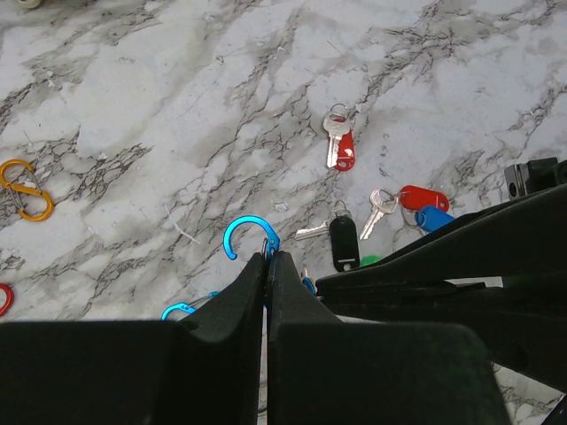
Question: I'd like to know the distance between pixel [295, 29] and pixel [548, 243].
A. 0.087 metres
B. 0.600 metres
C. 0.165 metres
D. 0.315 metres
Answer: D

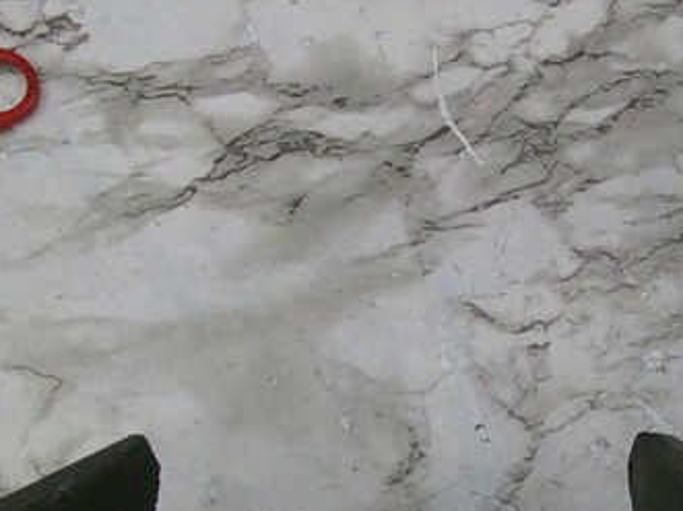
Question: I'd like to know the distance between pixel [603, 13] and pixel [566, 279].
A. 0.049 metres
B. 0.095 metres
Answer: B

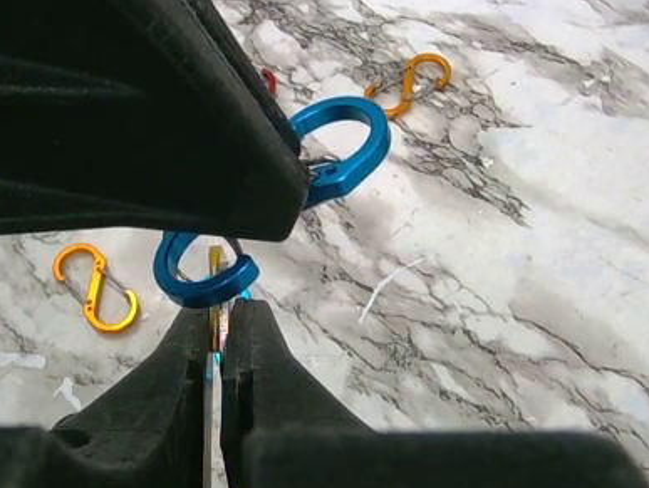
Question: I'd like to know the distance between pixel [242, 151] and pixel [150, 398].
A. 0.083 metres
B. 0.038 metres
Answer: B

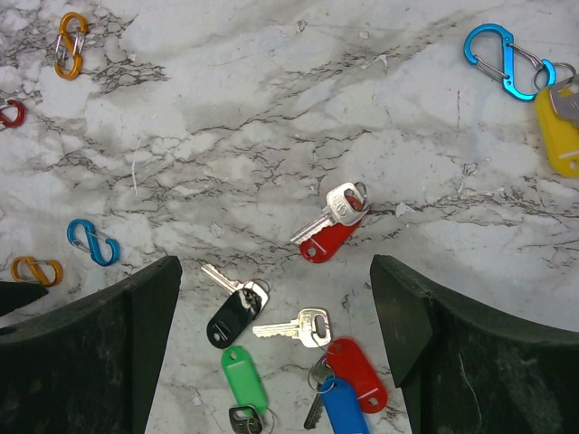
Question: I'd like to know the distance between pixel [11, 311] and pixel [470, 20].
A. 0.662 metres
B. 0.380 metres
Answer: B

